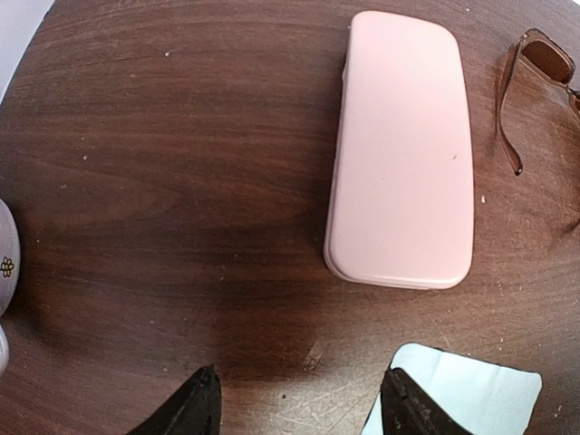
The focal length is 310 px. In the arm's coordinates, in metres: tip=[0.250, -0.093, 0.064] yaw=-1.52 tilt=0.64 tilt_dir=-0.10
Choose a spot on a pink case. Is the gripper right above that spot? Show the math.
Pink case: pixel (400, 228)
Spot straight below the gripper: (288, 352)
Offset right in the image ≈ 0.046 m
Offset up in the image ≈ 0.059 m
Image right, in the arm's axes = (cos(yaw), sin(yaw)) = (cos(-1.52), sin(-1.52)) = (0.051, -0.999)
Image up, in the arm's axes = (-sin(yaw), cos(yaw)) = (0.999, 0.051)
Move = offset right · image right + offset up · image up = 0.046 · (0.051, -0.999) + 0.059 · (0.999, 0.051) = (0.061, -0.043) m
Target = tip + move = (0.250, -0.093) + (0.061, -0.043) = (0.311, -0.136) m
Distance to move = √(0.061² + (-0.043)²) = 0.075 m
Lined up (within 0.02 m)? 0.075 ≥ 0.02, so no
